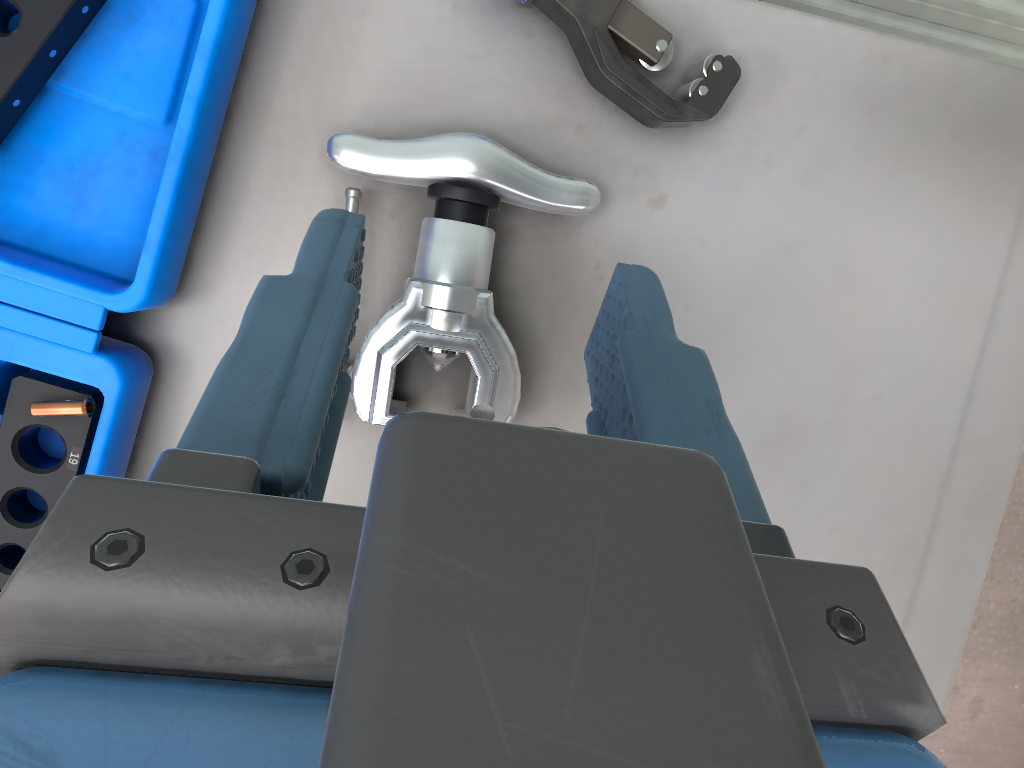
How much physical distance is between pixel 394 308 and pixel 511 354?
5.7cm

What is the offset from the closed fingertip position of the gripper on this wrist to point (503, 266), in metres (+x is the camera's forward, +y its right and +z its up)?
(0.171, 0.002, 0.036)

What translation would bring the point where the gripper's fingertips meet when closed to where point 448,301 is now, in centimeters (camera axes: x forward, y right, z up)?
(13.5, -2.1, 1.4)

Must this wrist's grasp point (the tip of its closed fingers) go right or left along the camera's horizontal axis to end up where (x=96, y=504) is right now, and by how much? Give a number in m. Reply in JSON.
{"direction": "left", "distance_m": 0.036}

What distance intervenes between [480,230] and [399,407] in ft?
0.302

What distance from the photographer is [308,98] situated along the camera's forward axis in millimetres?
303

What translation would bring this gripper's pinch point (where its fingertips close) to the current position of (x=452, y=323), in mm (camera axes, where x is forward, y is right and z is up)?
(140, -20, 5)

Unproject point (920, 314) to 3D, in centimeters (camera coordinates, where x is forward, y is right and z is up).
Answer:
(36.2, 22.5, 3.8)

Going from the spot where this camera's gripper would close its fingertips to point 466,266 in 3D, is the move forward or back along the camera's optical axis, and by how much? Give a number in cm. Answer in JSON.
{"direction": "forward", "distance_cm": 13.7}

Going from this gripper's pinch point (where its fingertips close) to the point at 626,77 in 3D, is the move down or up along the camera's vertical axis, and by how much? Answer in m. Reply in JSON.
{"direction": "up", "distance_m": 0.115}

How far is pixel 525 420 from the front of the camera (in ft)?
1.126

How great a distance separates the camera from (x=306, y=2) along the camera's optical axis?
0.971 ft

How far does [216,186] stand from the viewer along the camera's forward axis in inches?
11.99

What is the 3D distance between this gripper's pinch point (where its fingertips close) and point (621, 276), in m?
0.033

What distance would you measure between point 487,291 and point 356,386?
73 mm

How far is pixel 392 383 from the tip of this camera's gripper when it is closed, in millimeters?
148

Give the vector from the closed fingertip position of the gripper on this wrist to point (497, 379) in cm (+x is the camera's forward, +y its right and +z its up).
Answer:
(14.8, 0.0, -2.1)

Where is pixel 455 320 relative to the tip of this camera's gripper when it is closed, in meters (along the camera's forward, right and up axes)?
(0.140, -0.019, 0.006)

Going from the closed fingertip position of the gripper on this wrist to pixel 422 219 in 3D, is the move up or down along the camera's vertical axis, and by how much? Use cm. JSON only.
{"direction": "up", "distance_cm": 5.7}

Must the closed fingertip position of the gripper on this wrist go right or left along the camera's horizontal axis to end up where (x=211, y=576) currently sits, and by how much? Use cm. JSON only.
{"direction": "left", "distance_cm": 2.3}
